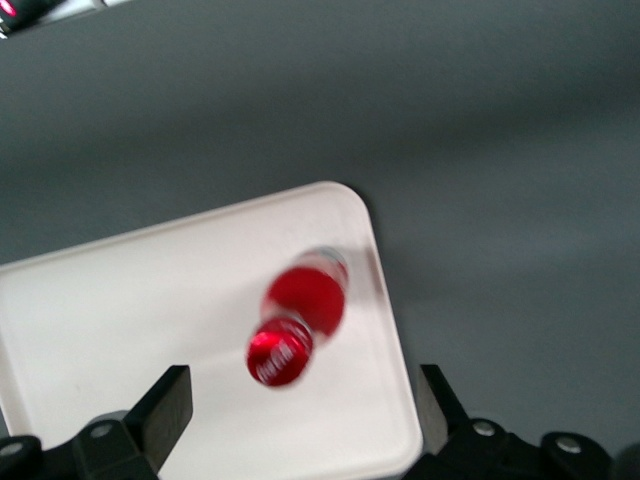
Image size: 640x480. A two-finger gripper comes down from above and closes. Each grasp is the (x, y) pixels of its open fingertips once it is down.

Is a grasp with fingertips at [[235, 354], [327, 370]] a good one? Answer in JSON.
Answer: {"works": true}

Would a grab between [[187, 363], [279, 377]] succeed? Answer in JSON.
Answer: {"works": false, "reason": "finger_hits_object"}

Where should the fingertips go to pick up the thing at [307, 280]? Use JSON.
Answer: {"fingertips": [[227, 339], [343, 321]]}

